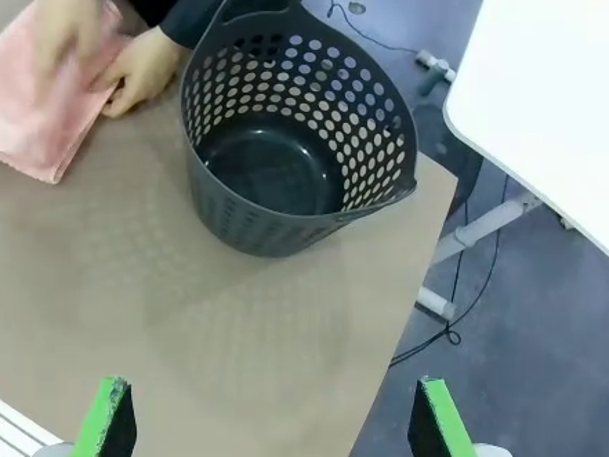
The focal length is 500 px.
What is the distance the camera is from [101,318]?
55.3 cm

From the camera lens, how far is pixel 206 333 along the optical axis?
58.4cm

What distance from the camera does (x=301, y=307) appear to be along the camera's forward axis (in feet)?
2.06

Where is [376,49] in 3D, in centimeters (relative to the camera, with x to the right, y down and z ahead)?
(30.6, -74.2, 197.8)

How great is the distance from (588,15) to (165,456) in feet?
4.61

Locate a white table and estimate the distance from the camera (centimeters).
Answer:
(559, 78), 97.0 centimeters

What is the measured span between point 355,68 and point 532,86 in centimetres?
55.7

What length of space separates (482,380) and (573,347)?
482 mm

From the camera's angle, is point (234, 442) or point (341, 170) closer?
point (234, 442)

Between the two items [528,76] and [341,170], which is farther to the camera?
[528,76]

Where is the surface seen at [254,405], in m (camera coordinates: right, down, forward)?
(-0.057, 0.211, 0.570)

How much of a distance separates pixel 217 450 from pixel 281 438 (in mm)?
78

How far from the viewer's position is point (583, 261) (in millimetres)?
1902

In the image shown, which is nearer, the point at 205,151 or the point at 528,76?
the point at 205,151

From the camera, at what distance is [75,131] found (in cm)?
58.4

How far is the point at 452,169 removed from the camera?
4.473ft

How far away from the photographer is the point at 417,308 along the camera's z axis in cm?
162.0

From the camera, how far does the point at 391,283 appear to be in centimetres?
67.3
